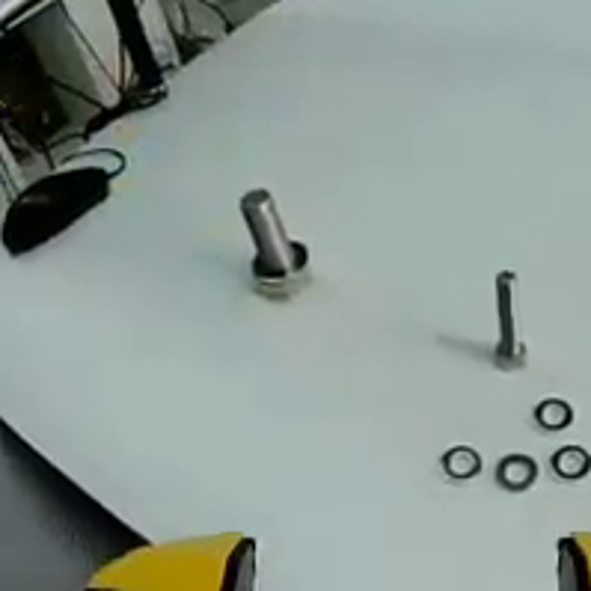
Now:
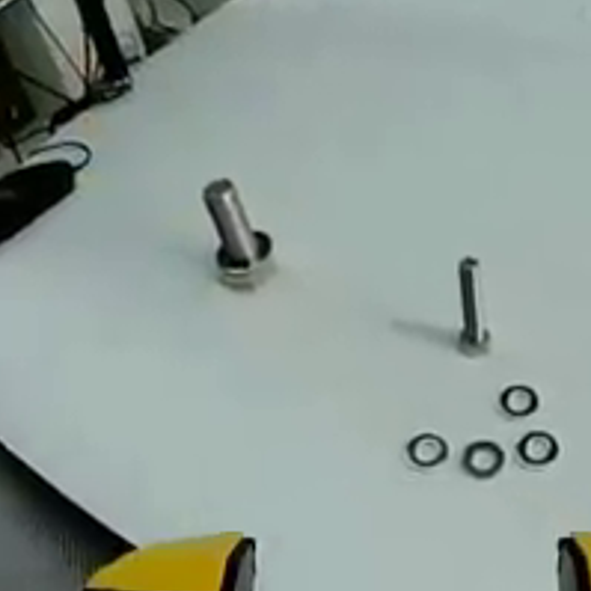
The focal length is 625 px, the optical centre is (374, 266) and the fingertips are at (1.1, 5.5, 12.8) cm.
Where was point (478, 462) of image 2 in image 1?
[511, 475]
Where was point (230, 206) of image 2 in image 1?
[267, 216]
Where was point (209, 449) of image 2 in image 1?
[241, 458]
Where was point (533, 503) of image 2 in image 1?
[563, 516]
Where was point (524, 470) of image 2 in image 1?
[556, 484]
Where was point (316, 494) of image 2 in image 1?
[345, 506]
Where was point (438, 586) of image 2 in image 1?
out of view
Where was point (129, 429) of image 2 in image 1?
[162, 436]
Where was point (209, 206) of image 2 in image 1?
[246, 215]
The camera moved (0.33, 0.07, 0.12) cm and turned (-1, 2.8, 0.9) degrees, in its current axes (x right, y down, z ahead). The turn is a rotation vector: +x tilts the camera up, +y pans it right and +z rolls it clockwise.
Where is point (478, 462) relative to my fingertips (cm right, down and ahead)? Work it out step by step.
In image 1: (511, 475)
Lens distortion: too large to triangulate
Estimated depth: about 27.3 cm
Right of the camera: about 4.7 cm
Down from the camera: about 9.0 cm
From the fingertips = (right, down, depth) - fingertips = (4.7, 9.0, 27.3) - (1.1, 5.5, 12.8) = (3.6, 3.5, 14.5) cm
Would the fingertips close on that exact spot? no
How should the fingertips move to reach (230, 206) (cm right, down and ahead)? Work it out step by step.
In image 1: (267, 216)
Lens distortion: small
Corrected for the turn = (267, 216) rotated by (1, -2.8, -0.9) degrees = (234, 206)
Parallax in x = 234 - 230 = 4 px, too small to triangulate
Estimated depth: about 34.6 cm
Right of the camera: about -8.2 cm
Down from the camera: about -3.4 cm
From the fingertips = (right, down, depth) - fingertips = (-8.2, -3.4, 34.6) - (1.1, 5.5, 12.8) = (-9.3, -8.9, 21.8) cm
Would the fingertips close on that exact spot? no
